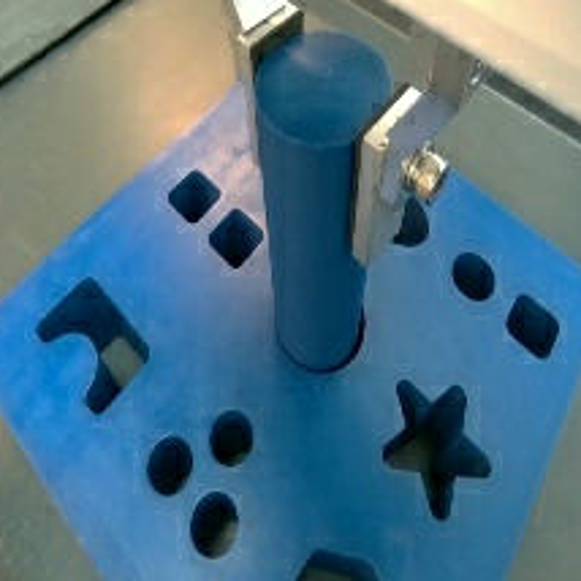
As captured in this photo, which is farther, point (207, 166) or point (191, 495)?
point (207, 166)

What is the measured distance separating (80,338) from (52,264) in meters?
0.04

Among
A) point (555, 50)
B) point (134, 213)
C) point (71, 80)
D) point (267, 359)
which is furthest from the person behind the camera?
point (71, 80)

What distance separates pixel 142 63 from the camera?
355 millimetres

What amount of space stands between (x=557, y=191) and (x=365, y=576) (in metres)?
0.26

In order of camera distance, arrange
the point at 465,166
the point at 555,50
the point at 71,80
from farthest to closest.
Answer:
the point at 71,80, the point at 465,166, the point at 555,50

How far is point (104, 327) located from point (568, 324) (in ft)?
0.79

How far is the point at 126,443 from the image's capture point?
0.18 metres

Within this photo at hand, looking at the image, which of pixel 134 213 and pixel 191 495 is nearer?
pixel 191 495

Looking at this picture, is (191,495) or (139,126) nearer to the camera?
(191,495)

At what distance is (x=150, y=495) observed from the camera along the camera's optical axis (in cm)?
17.0

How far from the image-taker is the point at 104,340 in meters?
0.23

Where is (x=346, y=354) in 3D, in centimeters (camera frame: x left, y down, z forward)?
(-2.5, 2.1, 18.9)

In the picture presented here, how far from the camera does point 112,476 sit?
17.2 centimetres

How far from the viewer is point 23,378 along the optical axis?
0.19 meters

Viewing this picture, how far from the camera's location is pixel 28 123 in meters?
0.32

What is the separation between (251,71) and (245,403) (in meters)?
0.11

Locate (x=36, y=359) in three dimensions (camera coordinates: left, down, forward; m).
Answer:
(0.114, 0.023, 0.191)

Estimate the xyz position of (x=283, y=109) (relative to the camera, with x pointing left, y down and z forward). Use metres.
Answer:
(0.002, -0.036, 0.111)

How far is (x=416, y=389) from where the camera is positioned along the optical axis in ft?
0.63

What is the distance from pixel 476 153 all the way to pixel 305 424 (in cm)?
22.9

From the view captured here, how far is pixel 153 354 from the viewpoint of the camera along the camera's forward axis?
0.19 meters

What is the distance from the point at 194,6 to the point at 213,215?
0.24m
